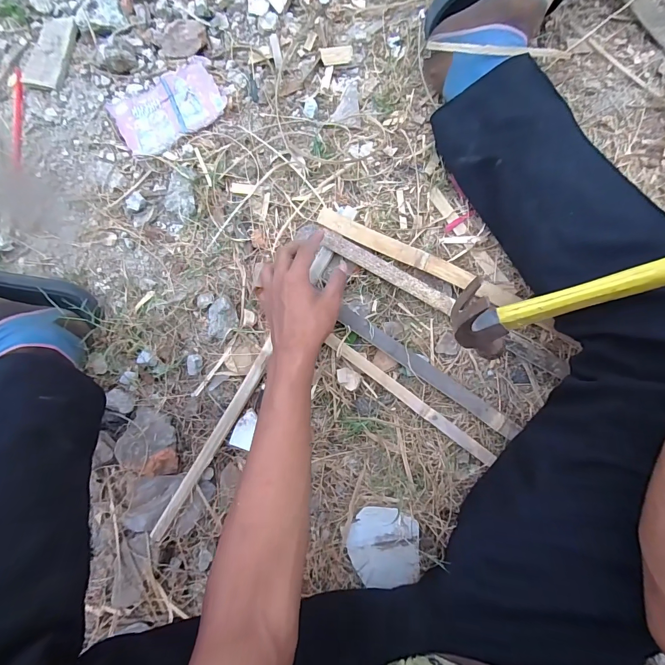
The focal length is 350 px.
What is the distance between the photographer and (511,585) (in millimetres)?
339

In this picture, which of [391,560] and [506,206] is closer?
[506,206]

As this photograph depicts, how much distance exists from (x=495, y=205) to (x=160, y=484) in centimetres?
55.9

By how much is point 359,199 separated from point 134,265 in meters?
0.337

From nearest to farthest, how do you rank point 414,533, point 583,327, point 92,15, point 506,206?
point 583,327, point 506,206, point 414,533, point 92,15

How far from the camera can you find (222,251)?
0.484 metres

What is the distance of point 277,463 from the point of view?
0.993 ft

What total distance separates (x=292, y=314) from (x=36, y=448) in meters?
0.247

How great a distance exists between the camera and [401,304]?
0.452 metres

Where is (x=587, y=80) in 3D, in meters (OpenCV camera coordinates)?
(0.332, -0.329, 0.458)

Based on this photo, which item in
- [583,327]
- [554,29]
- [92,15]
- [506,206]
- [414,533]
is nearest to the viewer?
[583,327]

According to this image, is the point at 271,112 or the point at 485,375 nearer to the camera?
the point at 485,375

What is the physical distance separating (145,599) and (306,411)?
1.228ft

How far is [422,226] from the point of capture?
0.456 m

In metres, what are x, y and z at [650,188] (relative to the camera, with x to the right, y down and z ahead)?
(0.394, -0.179, 0.435)

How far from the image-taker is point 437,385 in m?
0.432

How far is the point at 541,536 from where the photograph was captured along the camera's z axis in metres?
0.330

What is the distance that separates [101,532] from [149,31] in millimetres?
731

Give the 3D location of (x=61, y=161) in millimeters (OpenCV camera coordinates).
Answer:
(-404, -255, 523)

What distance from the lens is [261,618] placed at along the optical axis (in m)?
0.252

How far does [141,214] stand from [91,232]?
77 mm

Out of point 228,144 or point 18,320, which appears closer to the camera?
point 18,320

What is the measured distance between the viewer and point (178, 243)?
1.634 ft
